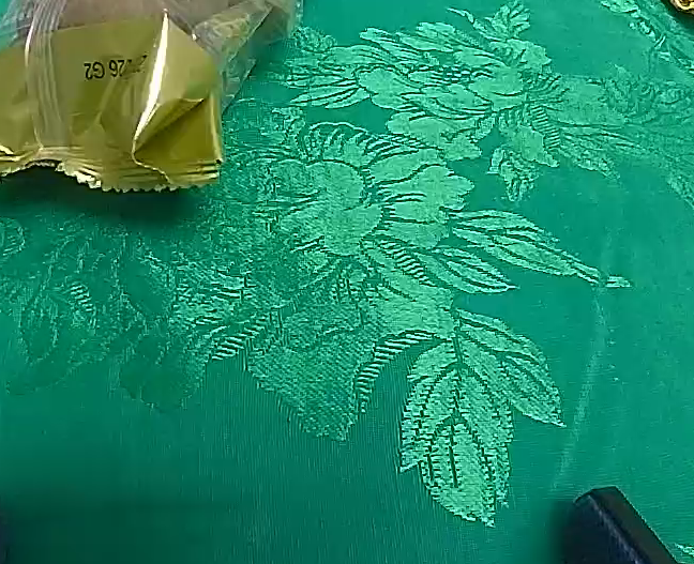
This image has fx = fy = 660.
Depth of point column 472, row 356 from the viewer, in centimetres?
14 centimetres.
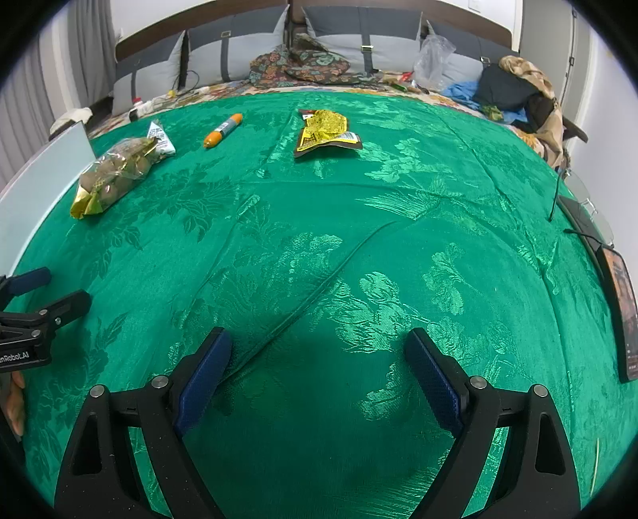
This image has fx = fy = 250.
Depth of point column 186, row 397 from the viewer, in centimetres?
6 centimetres.
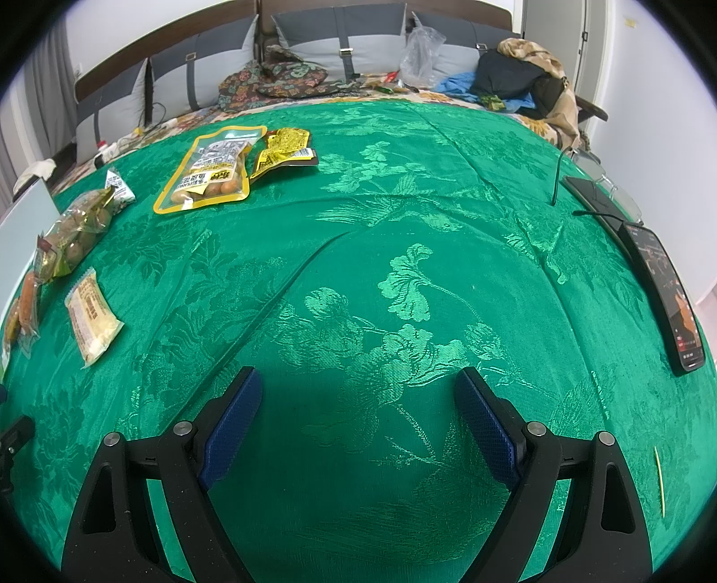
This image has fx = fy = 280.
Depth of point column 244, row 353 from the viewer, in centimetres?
13 centimetres.
